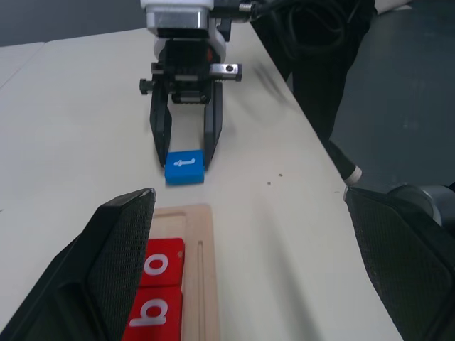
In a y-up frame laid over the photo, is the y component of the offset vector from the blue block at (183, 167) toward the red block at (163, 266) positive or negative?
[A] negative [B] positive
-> A
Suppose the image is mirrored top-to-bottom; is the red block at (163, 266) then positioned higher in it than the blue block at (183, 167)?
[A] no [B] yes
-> B
